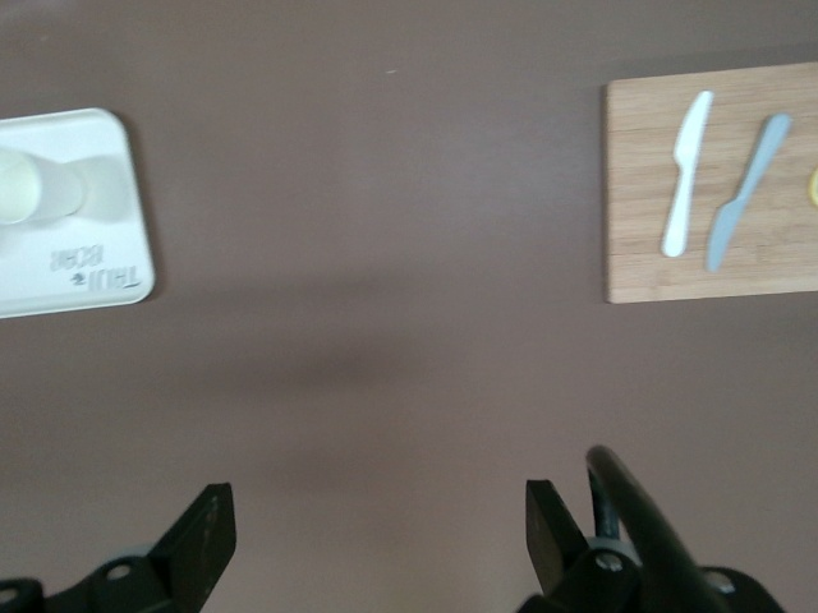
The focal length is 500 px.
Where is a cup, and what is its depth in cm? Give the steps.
Pixel: (33, 190)
Opposite edges: (42, 158), (42, 219)
Size in the image = 219 − 158 = 61 px
Actual size ≈ 6.2 cm
Depth = focal length × actual size / size in the image = 500 × 6.2 / 61 = 50.8 cm
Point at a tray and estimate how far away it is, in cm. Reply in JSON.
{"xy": [77, 275], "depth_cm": 58.5}
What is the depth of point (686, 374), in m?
0.580
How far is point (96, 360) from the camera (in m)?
0.607
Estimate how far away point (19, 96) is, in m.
0.553
